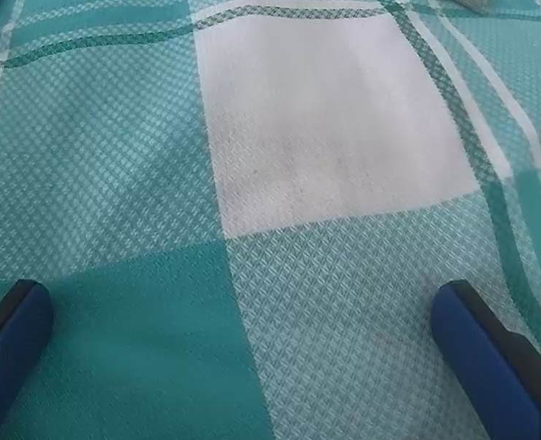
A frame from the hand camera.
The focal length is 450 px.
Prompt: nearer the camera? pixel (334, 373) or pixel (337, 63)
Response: pixel (334, 373)

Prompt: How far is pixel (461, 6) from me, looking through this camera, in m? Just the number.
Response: 0.17

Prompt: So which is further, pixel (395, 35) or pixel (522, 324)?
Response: pixel (395, 35)

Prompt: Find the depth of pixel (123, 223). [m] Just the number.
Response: 0.11

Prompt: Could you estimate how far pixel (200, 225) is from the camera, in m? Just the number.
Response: 0.11

